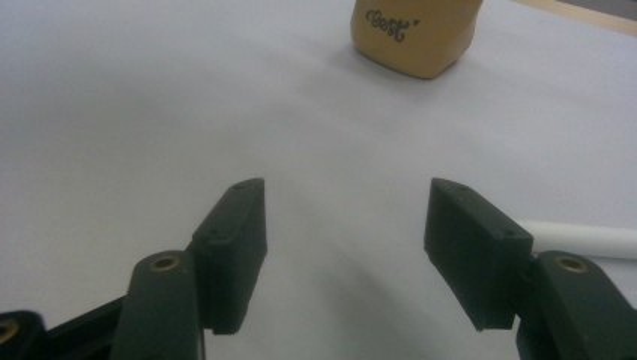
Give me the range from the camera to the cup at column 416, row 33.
0.201 meters.

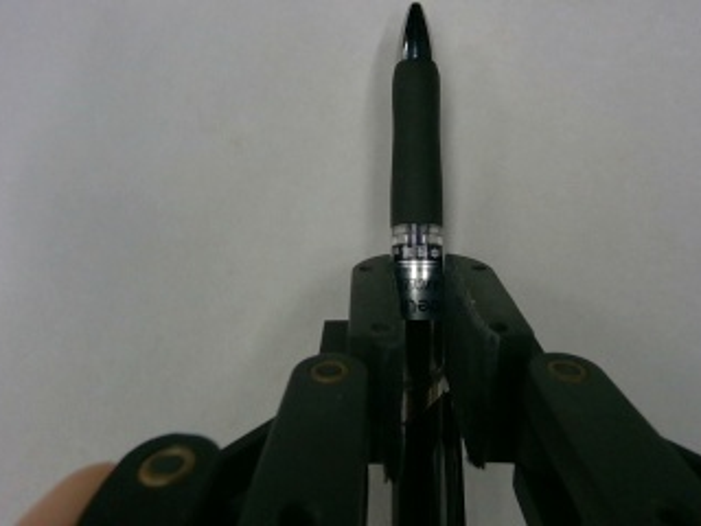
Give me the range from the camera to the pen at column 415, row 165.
0.093 meters.

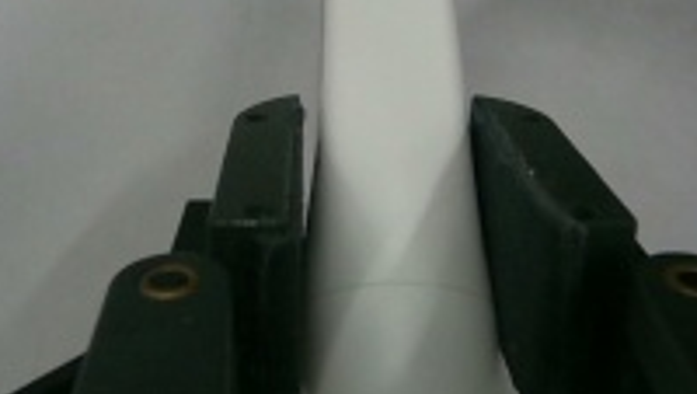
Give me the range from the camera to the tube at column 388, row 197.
0.081 meters.

